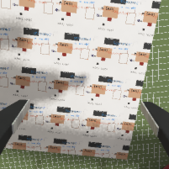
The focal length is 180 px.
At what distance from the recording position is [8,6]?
20.4 cm

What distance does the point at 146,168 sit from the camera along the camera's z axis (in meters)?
0.300

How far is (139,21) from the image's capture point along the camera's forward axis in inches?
8.48

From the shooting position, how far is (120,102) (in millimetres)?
256

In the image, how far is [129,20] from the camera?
0.215 m

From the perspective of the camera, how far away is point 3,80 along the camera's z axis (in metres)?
0.240

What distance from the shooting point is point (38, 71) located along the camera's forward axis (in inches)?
9.30

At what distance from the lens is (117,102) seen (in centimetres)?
25.7
